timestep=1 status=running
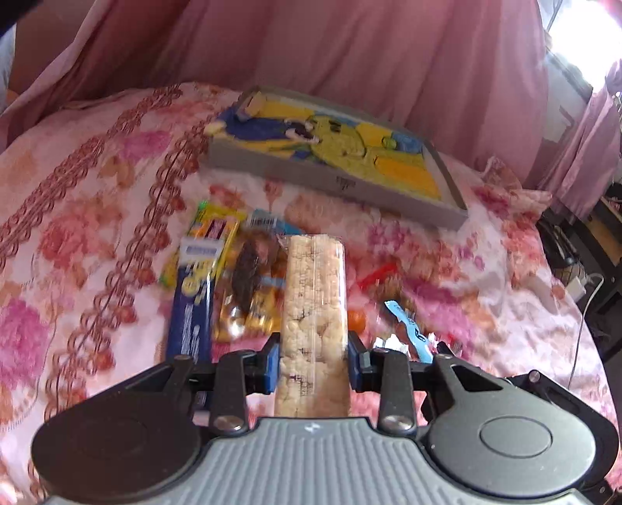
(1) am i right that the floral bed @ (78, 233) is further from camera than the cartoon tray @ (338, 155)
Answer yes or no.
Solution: no
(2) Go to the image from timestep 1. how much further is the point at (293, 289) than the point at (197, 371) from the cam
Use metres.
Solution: by 0.063 m
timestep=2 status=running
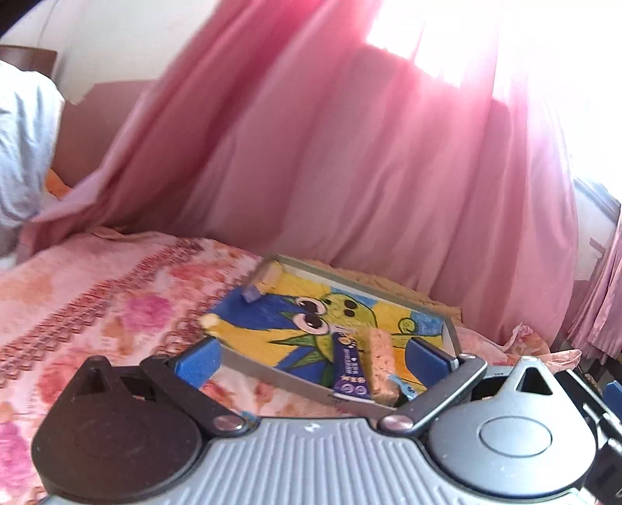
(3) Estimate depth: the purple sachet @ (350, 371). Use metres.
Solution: That's 0.329 m.
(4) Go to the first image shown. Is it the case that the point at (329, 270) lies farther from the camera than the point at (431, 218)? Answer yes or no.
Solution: no
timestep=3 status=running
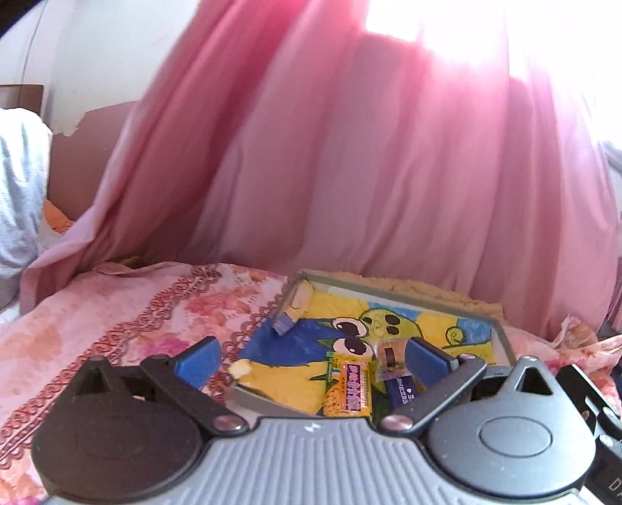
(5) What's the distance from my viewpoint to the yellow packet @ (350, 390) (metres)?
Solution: The camera is 0.300 m from the yellow packet @ (350, 390).
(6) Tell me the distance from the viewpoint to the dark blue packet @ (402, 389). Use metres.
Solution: I'd say 0.291 m.
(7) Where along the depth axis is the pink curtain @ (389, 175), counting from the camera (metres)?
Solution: Somewhere near 0.532 m.
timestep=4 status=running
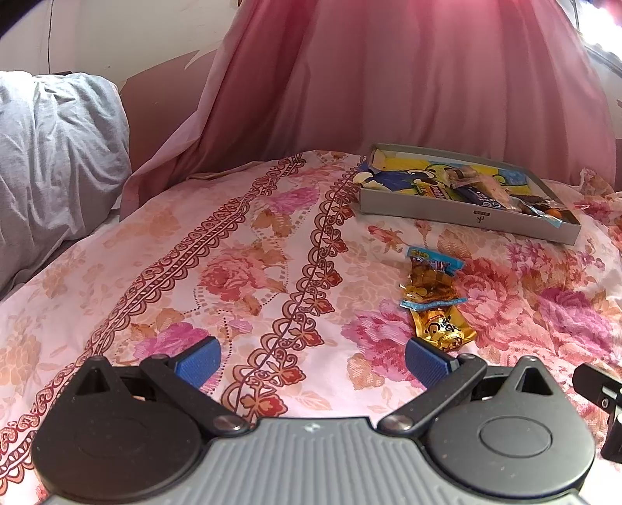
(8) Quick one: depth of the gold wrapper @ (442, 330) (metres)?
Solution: Roughly 0.255 m.
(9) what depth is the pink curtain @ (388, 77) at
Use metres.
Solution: 0.585 m.
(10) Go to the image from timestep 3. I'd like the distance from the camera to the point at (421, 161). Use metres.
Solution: I'd estimate 0.487 m.
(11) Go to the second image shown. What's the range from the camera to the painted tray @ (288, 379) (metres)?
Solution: 0.303 m.
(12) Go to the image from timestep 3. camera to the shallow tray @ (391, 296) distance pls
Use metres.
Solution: Estimated at 0.460 m.
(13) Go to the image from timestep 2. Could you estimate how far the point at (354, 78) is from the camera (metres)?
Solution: Looks like 0.534 m.
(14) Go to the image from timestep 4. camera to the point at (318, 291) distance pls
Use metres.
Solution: About 0.321 m.
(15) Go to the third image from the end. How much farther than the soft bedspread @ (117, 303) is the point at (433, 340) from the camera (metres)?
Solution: By about 0.125 m.
